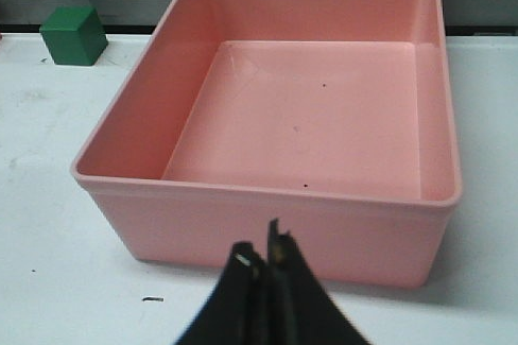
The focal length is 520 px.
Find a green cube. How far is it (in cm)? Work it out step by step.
Location: (73, 35)
Endpoints: (73, 6), (73, 64)
Size in the image = 64 - 6 = 58 px
Real size: about 6.6 cm
Distance = focal length * real size / size in the image = 520 * 6.6 / 58 = 59.2 cm
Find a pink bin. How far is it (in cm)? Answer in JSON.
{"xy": [286, 93], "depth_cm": 52.6}
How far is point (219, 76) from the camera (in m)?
0.559
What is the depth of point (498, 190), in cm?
41.6
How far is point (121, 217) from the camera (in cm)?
35.9
